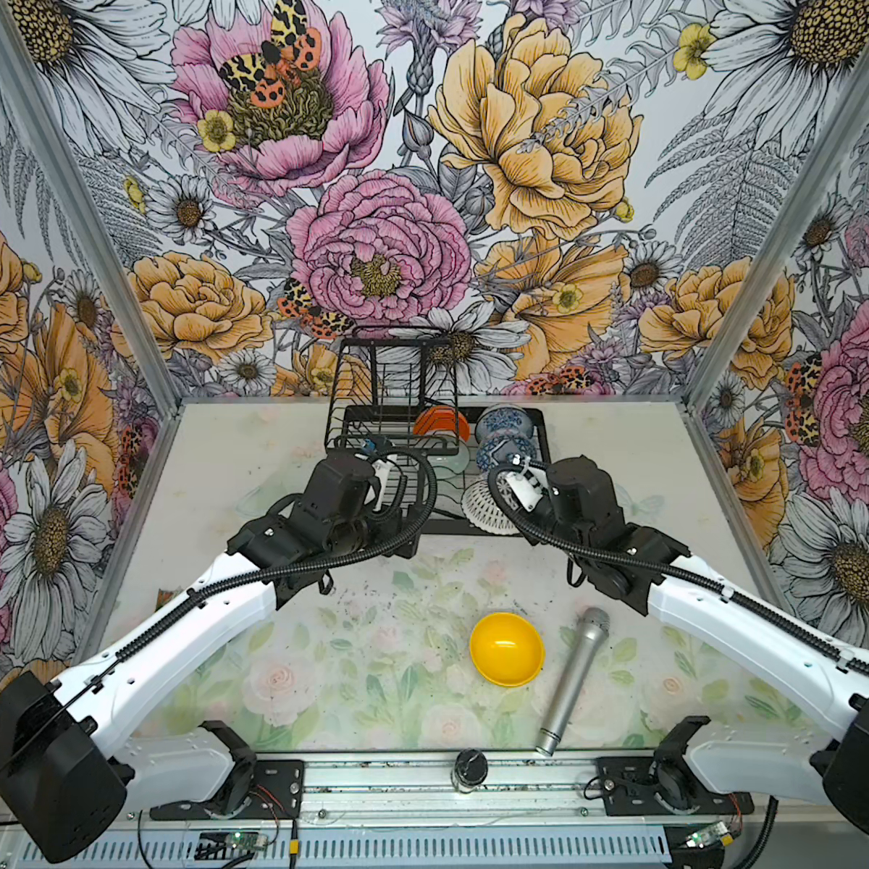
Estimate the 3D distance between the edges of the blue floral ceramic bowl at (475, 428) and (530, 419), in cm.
11.4
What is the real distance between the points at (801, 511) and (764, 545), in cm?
12.2
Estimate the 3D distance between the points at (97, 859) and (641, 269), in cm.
125.4
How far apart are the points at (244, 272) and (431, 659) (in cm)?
77.1
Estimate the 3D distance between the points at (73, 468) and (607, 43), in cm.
104.4
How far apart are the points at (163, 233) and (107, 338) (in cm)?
22.4
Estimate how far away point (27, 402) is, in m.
0.809
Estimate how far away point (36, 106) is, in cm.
79.2
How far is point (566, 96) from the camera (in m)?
0.824
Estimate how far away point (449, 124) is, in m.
0.851
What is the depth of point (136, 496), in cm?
113.1
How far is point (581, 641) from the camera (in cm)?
86.0
